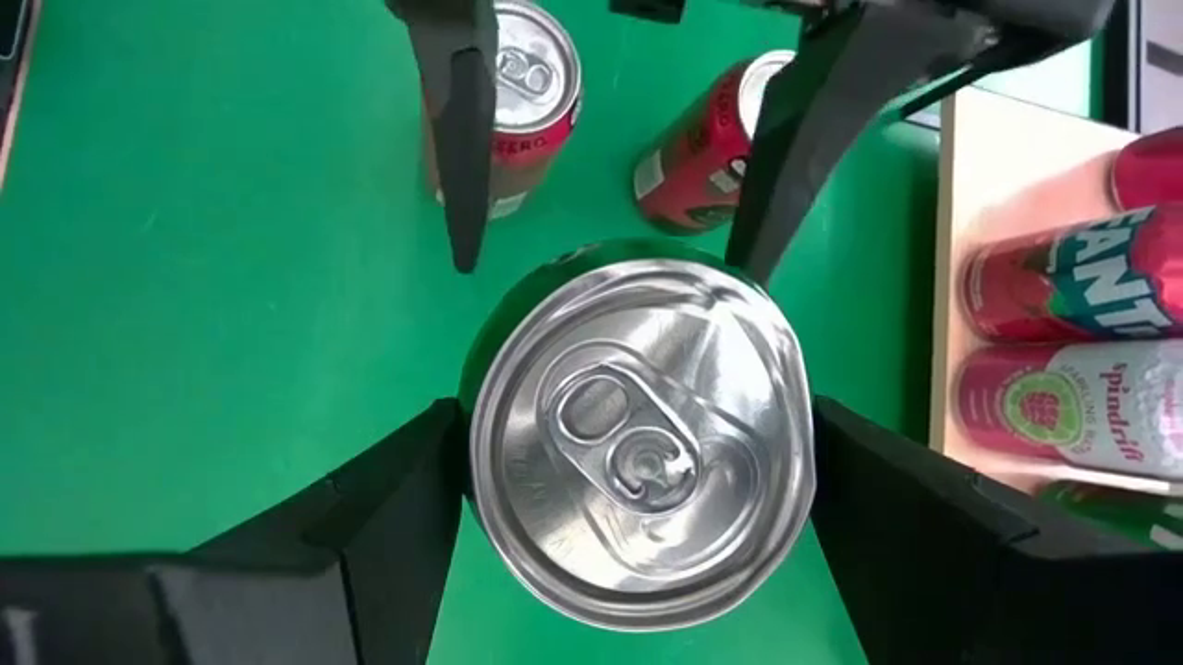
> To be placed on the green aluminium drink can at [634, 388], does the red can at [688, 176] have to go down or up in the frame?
down
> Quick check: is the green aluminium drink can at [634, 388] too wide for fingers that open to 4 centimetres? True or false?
true
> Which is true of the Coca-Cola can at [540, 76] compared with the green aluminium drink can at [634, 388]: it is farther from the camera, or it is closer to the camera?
farther
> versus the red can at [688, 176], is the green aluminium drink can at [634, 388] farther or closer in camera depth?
closer
